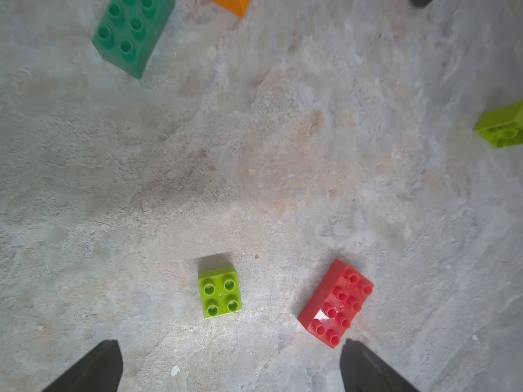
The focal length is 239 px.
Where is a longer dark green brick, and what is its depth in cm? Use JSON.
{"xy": [135, 29], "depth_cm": 16.1}
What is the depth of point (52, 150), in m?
0.179
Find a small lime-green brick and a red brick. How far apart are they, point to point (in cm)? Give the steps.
Small lime-green brick: pixel (220, 292), depth ≈ 18.5 cm
Red brick: pixel (336, 304), depth ≈ 20.0 cm
Difference in the image plane ≈ 9.7 cm
Depth difference = 20.0 − 18.5 = 1.5 cm
Distance = √(difference in the image plane² + depth difference²) = √(9.7² + 1.5²) = 9.8 cm
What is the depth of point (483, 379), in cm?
24.7
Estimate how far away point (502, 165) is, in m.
0.228
